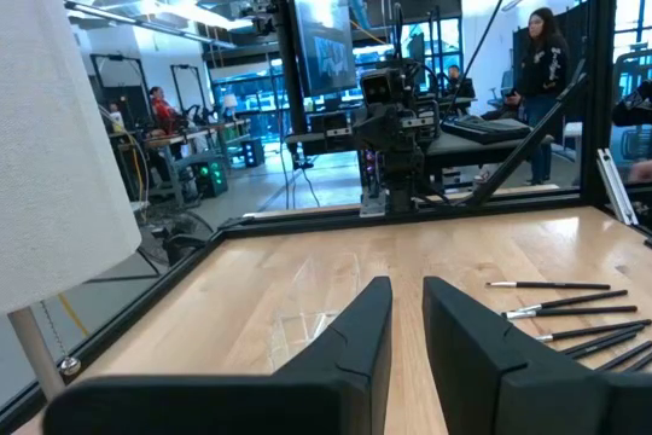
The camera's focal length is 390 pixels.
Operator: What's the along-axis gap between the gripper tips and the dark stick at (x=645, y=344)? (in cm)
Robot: Around 20.2 centimeters forward.
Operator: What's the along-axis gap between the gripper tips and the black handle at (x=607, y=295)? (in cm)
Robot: Around 29.2 centimeters forward.
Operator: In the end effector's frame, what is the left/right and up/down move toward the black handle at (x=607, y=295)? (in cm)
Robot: The sideways and vertical offset from the gripper's axis to the black handle at (x=607, y=295) is 26.5 centimeters right and 17.4 centimeters down.
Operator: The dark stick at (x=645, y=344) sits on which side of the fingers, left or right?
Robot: Right, I think.
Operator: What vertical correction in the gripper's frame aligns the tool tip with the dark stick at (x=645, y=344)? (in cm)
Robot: In gripper coordinates, the vertical correction needed to align with the dark stick at (x=645, y=344) is 17.4 centimeters down.
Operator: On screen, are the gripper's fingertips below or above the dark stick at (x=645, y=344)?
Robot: In the 2D image, the gripper's fingertips are above the dark stick at (x=645, y=344).
